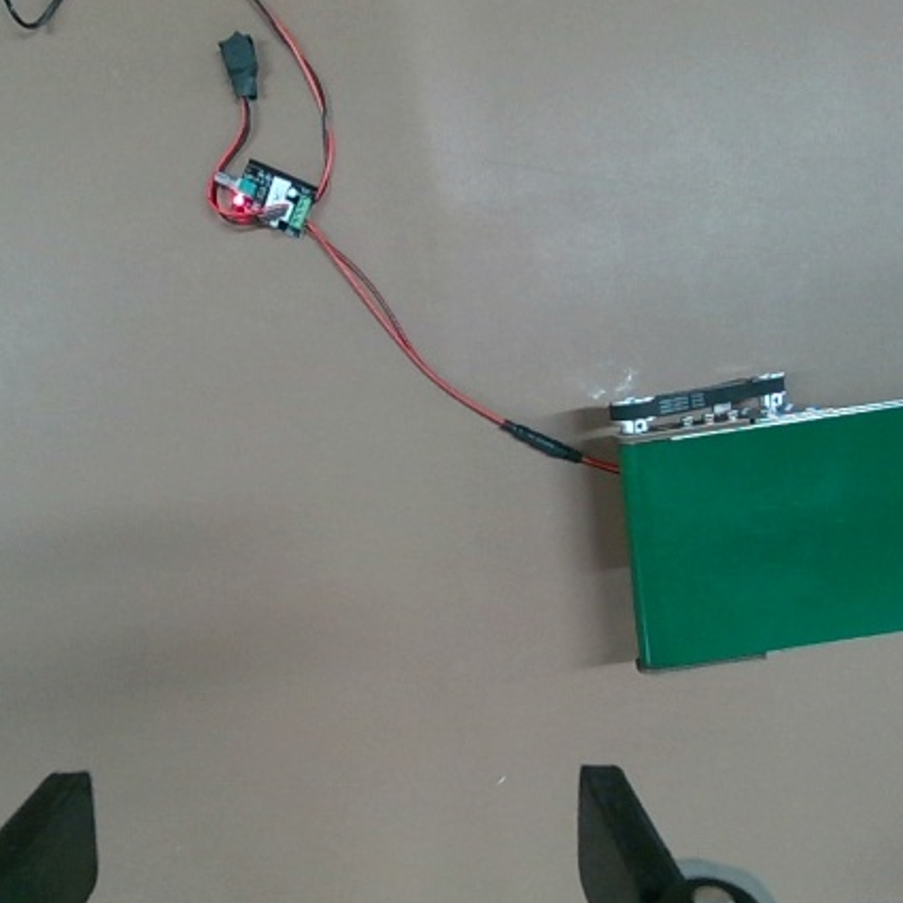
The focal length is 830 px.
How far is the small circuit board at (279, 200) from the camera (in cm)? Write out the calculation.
True size: about 5.1 cm
Edges: (236, 181), (308, 214)
Apparent size = sqrt((308 - 236)^2 + (214 - 181)^2) = 79 px
Distance = focal length * true size / apparent size = 830 * 5.1 / 79 = 53.6 cm
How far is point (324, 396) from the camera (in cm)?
57.0
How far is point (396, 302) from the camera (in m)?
0.56
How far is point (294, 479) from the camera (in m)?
0.58
